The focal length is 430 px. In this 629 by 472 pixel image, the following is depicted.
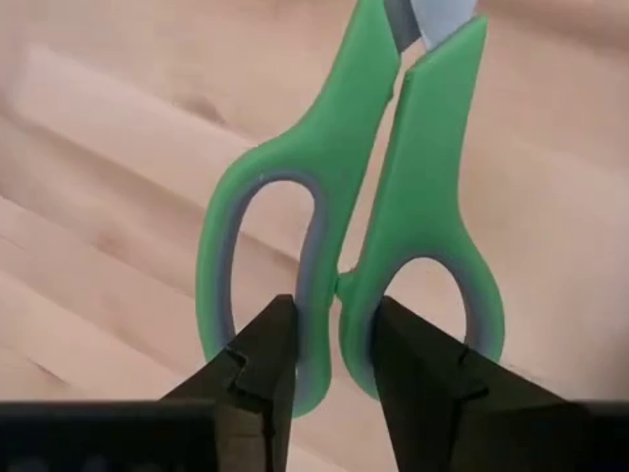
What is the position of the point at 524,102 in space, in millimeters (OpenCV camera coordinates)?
(86, -54, 177)

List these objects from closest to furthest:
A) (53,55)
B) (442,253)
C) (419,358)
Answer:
(419,358) < (442,253) < (53,55)

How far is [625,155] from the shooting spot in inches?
6.75

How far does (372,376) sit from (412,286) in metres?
0.103

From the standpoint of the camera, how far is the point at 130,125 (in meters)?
0.222

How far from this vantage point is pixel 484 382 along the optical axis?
64 mm

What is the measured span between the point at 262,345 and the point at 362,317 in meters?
0.029

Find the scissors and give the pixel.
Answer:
(353, 223)

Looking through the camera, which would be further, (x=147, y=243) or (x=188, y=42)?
(x=147, y=243)

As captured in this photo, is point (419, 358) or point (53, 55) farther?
point (53, 55)

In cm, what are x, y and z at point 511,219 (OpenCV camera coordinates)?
(8.3, -0.7, 18.2)

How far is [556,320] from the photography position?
7.25 inches

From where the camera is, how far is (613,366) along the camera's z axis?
0.183 metres

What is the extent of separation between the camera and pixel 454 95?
0.283 ft

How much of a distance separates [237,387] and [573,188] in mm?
170

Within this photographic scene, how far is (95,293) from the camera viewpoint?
24.3cm

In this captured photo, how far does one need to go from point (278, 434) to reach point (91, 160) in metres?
0.215

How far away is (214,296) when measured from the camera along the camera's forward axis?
96 millimetres
